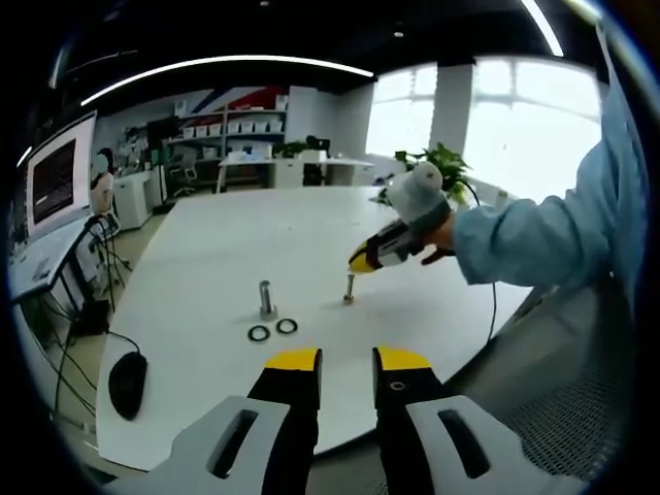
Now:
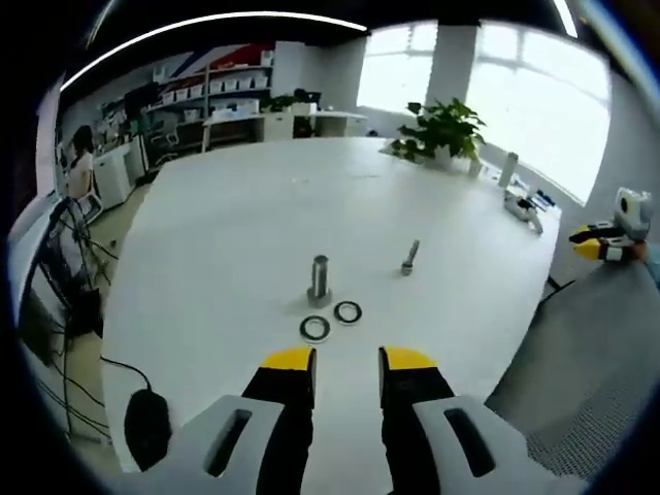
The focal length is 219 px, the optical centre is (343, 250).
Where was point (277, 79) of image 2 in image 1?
[291, 125]
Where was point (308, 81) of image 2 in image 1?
[320, 128]
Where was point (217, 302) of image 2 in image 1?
[199, 309]
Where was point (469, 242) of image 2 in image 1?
[427, 280]
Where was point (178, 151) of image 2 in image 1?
[195, 186]
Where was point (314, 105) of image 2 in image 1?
[323, 153]
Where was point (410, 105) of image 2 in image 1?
[397, 154]
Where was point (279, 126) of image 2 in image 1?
[290, 172]
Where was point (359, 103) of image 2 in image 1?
[368, 150]
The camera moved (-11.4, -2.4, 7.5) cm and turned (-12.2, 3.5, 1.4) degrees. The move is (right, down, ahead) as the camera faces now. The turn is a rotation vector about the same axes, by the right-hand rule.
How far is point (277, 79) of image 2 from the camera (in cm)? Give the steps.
Same point in image 1: (291, 125)
Lens distortion: too large to triangulate
Depth ≈ 384.4 cm
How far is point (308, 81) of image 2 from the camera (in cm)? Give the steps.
Same point in image 1: (320, 128)
Lens distortion: too large to triangulate
Depth ≈ 422.1 cm
